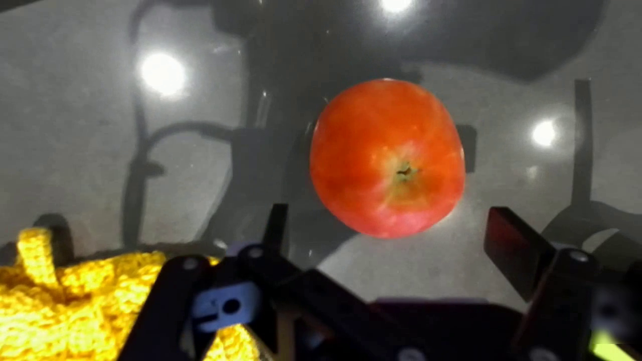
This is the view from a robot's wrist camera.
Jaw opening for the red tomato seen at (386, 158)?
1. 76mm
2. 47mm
1. 76mm
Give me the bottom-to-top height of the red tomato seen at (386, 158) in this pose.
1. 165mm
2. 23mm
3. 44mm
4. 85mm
4. 85mm
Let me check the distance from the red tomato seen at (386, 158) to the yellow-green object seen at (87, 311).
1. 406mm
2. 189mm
2. 189mm
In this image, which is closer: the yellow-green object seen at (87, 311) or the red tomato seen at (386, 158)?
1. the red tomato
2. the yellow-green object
1. the red tomato
